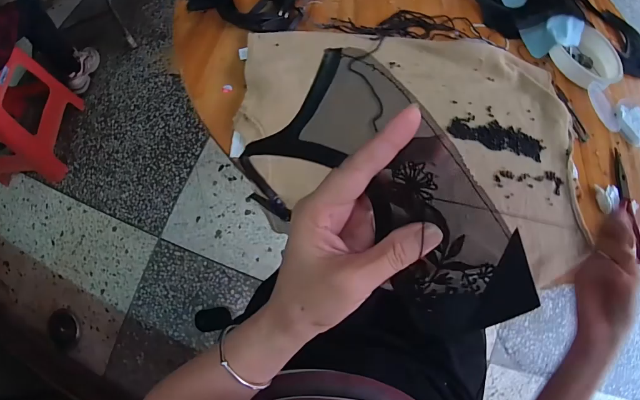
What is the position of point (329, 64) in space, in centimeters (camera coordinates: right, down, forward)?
(0.6, -8.2, 22.3)

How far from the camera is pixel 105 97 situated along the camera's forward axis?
1.313 metres

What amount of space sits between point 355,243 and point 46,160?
132.6 cm

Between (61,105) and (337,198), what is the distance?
137.5 cm

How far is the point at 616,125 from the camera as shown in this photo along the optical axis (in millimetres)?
468

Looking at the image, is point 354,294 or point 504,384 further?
point 504,384

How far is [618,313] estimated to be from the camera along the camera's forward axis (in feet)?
0.795

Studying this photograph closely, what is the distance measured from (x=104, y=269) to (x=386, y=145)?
117.9 cm

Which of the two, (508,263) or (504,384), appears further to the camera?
(504,384)

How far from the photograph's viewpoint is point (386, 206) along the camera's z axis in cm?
22.2

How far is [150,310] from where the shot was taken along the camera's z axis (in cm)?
104.3

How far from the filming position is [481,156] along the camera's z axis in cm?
44.5

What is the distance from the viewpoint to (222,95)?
0.468 m

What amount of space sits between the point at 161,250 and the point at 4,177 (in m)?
0.822

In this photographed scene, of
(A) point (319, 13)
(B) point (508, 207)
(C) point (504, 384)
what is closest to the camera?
(B) point (508, 207)

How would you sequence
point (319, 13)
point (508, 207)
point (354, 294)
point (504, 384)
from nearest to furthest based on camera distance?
point (354, 294) → point (508, 207) → point (319, 13) → point (504, 384)

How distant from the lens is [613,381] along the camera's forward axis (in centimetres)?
95.4

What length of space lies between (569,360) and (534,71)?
0.411m

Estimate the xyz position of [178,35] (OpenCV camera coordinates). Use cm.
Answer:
(-20.7, -25.0, 50.8)

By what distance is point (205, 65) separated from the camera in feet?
1.590

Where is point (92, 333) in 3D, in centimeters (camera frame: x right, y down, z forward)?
(-71.1, 41.3, 99.5)

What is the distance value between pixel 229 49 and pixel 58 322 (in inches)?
42.03
